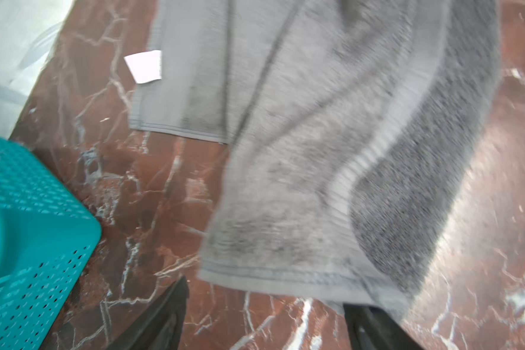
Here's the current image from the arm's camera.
Could you check whether the grey towel seen at <371, 78> is right or left of the gripper in this image?
[a] right
[b] left
[a] right
To head to the grey towel seen at <371, 78>, should the teal basket seen at <41, 233> move down or up in the image?
[a] up
[b] down
[a] up
Left or right: which way does the teal basket seen at <41, 233> travel to reach the grey towel seen at <371, 78> in this shot?
[a] left
[b] right
[b] right
Looking at this image, if the gripper moves 0.04 m forward, will the fingertips travel beyond the teal basket seen at <41, 233>?
[a] No
[b] Yes
[a] No
Would the fingertips overshoot the level of the grey towel seen at <371, 78> were the gripper moved 0.2 m forward along its axis?
[a] Yes
[b] No
[a] Yes
